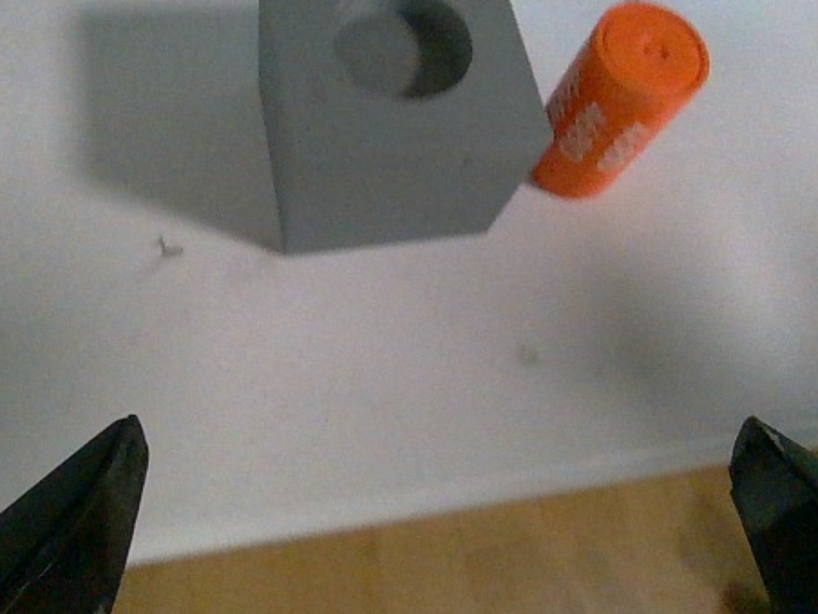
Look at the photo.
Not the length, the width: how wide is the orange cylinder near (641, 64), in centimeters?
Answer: Roughly 4.2cm.
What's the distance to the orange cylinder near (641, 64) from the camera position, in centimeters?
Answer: Looks like 26.3cm.
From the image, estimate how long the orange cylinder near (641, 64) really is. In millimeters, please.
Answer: Around 87mm, longest side.
